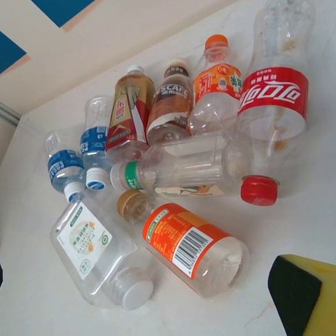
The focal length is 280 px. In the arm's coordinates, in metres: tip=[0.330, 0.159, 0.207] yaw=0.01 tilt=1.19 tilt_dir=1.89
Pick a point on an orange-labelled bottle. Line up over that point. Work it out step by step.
Orange-labelled bottle: pixel (192, 247)
Spot straight below the gripper: (282, 321)
Error right in the picture ≈ -0.040 m
Error up in the picture ≈ 0.052 m
Picture right, in the arm's axes = (cos(yaw), sin(yaw)) = (cos(0.01), sin(0.01)) = (1.000, 0.010)
Picture up, in the arm's axes = (-sin(yaw), cos(yaw)) = (-0.010, 1.000)
Move = error right · picture right + error up · picture up = -0.040 · (1.000, 0.010) + 0.052 · (-0.010, 1.000) = (-0.041, 0.052) m
Target = tip + move = (0.330, 0.159) + (-0.041, 0.052) = (0.289, 0.211) m
Distance to move = √((-0.041)² + 0.052²) = 0.066 m
Lined up before moving (within 0.02 m)? 0.066 ≥ 0.02, so no
